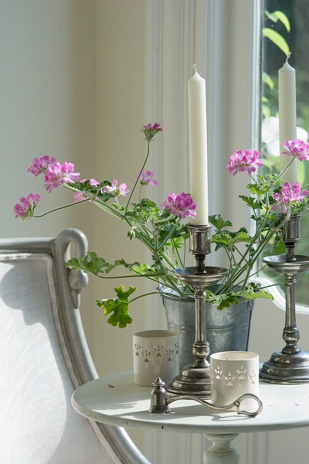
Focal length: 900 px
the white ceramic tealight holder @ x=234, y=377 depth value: 1.2 meters
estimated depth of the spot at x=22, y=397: 1.5 meters
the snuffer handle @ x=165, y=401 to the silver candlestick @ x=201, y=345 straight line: 0.1 meters
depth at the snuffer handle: 1.2 meters
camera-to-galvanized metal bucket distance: 1.3 meters
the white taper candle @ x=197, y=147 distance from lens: 1.3 meters
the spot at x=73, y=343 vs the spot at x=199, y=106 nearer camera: The spot at x=199, y=106
